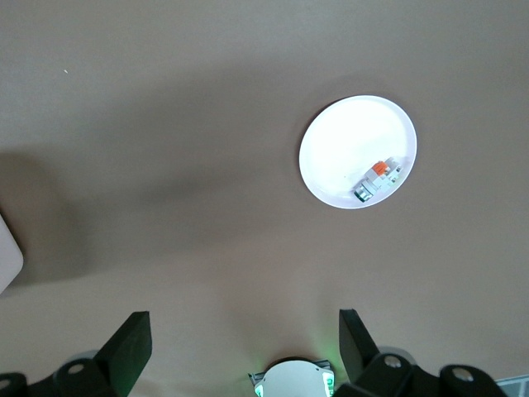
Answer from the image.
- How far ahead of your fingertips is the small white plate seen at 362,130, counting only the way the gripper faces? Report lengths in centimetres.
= 34.9
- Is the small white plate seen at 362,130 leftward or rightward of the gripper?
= right
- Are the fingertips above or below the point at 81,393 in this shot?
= above
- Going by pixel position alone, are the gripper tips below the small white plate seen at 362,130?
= yes
